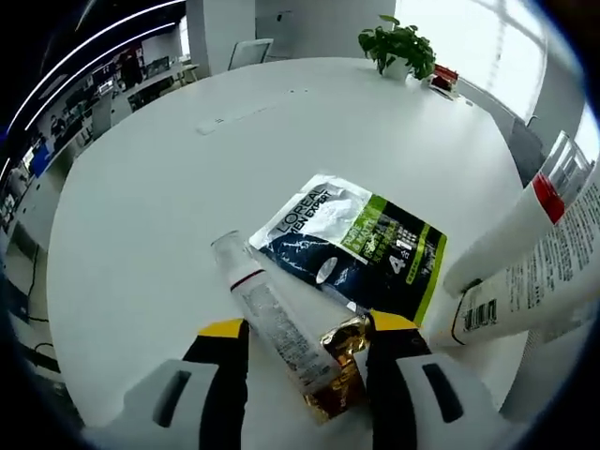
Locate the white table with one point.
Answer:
(141, 206)

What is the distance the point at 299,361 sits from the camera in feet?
0.289

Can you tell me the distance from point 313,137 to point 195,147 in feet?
0.588

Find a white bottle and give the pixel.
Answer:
(523, 249)

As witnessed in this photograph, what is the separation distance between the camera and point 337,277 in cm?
14.6

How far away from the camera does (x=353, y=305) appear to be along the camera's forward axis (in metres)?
0.135

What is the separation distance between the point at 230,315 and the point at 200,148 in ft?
0.783

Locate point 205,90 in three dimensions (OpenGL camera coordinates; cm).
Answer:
(-31.1, 42.2, -46.0)

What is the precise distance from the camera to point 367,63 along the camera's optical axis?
933 mm

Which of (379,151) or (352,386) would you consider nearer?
(352,386)

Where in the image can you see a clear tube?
(272, 323)

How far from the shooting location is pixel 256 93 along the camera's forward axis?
1.295ft

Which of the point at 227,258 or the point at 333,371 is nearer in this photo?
the point at 333,371

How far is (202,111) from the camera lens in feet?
1.127

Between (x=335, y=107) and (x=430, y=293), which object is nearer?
(x=430, y=293)

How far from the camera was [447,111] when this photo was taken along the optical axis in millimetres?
477

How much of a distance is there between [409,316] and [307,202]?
0.137 metres

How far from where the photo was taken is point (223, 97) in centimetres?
39.3

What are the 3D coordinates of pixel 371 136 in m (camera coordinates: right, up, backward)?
(0.105, 0.138, -0.277)

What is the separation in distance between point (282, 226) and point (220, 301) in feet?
0.271
